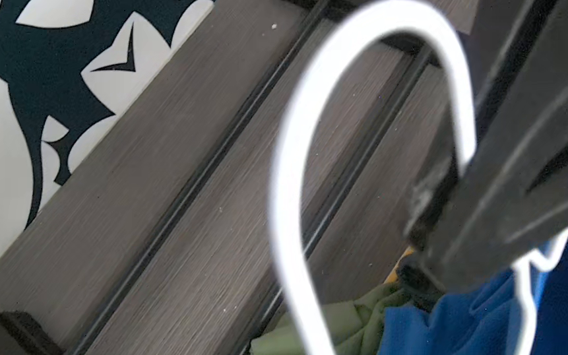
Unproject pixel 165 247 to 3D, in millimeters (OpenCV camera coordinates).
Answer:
(-140, 79, 543)

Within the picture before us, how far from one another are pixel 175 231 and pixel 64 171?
195 mm

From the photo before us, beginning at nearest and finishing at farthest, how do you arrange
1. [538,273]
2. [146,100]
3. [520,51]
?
[520,51] < [538,273] < [146,100]

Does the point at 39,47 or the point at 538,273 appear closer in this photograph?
the point at 538,273

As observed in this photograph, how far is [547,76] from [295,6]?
1.945ft

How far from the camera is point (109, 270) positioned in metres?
0.55

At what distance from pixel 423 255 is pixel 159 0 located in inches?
24.19

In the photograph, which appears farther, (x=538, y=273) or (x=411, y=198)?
(x=538, y=273)

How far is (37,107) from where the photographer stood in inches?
22.00

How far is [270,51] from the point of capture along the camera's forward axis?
61.6cm

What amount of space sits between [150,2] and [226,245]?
0.33 m

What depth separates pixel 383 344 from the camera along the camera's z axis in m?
0.33

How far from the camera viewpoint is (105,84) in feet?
2.02

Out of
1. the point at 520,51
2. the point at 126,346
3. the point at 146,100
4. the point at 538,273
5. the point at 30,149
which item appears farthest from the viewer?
the point at 146,100

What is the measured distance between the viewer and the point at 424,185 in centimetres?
9.7

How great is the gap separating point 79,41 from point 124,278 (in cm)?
27.8

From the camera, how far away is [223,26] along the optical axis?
655 mm

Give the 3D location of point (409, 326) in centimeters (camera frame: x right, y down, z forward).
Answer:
(9.5, 10.4, 32.5)

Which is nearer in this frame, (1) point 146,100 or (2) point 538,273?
(2) point 538,273

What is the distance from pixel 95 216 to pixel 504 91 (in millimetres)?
576

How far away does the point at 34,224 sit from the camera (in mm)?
605

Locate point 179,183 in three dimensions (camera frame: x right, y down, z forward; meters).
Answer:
(-0.131, 0.007, 0.572)

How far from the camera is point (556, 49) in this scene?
0.261ft
